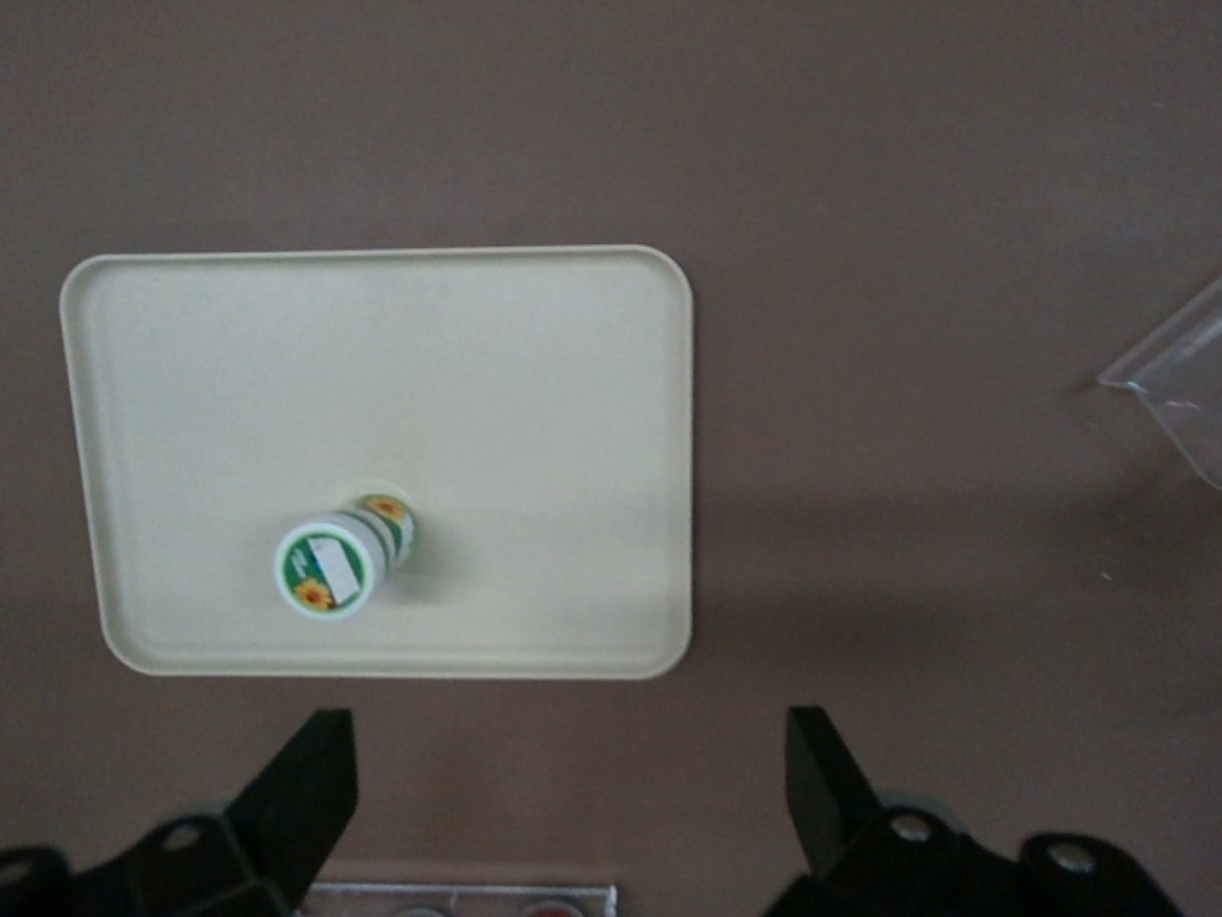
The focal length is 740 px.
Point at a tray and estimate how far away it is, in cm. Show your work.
Pixel: (503, 386)
Edge pixels: (81, 462), (690, 462)
Apparent size = 690 - 81 = 609 px
Real size ≈ 38.7 cm
Depth = focal length * real size / apparent size = 740 * 38.7 / 609 = 47.0 cm
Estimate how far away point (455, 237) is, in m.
0.439
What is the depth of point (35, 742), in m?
0.501
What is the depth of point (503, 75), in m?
0.423
